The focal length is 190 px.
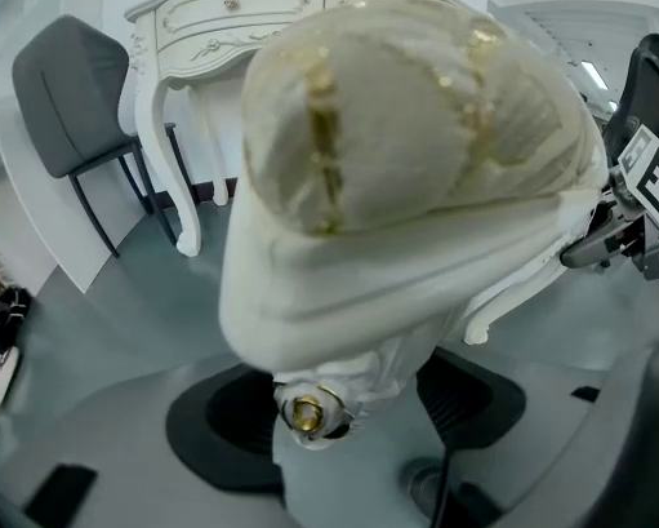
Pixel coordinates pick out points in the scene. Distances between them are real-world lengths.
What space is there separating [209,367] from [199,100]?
0.953 meters

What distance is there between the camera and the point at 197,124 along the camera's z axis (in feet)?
2.135

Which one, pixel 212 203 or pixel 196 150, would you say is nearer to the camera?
pixel 196 150

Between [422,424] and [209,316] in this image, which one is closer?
[422,424]

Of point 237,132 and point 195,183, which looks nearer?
point 237,132

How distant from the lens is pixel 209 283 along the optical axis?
0.547 metres

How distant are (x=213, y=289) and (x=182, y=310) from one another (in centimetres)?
10.4

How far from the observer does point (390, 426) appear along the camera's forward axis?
11.18 inches

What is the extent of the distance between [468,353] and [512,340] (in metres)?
0.154

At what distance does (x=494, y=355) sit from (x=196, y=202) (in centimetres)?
135.0

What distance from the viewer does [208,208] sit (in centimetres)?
86.6

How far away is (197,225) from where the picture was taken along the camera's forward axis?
605 mm

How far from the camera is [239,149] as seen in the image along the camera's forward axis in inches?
30.89

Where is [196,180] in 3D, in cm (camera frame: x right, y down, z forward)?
(-66.6, -40.5, 83.9)

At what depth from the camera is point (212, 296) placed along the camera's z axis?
515 millimetres

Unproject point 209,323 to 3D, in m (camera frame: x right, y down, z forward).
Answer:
(-0.306, 0.151, 0.457)

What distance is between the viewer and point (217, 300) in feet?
1.658
